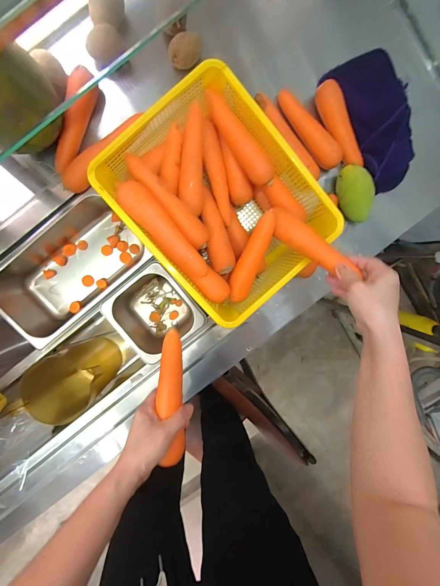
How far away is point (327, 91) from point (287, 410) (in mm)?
1536

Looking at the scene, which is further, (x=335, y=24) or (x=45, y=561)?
(x=335, y=24)

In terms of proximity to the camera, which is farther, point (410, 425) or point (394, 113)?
point (394, 113)

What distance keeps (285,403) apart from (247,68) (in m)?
1.60

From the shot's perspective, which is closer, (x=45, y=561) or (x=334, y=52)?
(x=45, y=561)

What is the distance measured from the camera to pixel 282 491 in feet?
5.09

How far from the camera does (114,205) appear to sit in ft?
1.41

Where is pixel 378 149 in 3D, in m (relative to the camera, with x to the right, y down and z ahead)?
(0.307, -0.278, 0.536)

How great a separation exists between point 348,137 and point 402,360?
0.44 meters

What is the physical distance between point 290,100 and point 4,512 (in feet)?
3.43

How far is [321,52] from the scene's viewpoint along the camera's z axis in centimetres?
88.9

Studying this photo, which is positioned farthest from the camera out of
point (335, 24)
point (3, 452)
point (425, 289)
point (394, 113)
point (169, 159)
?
point (425, 289)

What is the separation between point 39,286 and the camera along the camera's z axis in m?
0.63

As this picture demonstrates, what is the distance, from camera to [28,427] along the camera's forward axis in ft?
2.03

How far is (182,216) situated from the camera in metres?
0.43

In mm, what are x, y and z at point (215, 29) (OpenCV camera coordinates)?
(-14, -898, 943)

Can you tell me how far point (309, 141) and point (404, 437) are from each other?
20.32 inches

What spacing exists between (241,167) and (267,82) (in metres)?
0.80

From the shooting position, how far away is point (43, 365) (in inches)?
22.50

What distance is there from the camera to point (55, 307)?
2.114 feet

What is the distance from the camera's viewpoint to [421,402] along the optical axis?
157.5cm

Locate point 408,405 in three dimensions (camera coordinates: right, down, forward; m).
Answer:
(0.208, 0.124, 0.305)

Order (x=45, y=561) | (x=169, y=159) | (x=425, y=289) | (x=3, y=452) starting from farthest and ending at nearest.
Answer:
1. (x=425, y=289)
2. (x=3, y=452)
3. (x=169, y=159)
4. (x=45, y=561)
